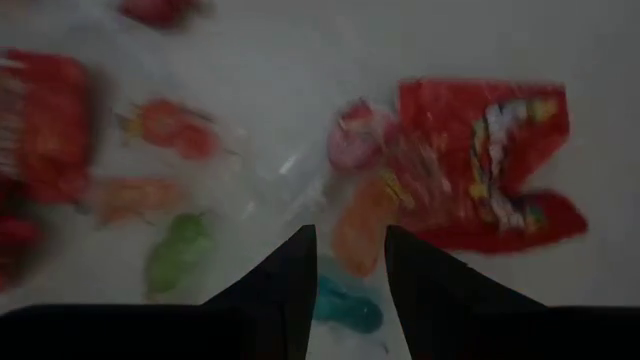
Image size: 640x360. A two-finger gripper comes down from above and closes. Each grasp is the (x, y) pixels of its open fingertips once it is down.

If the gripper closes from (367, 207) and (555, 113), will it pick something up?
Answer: No

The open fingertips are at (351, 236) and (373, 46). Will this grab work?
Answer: No

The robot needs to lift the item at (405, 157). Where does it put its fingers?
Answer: [[450, 263], [453, 62]]

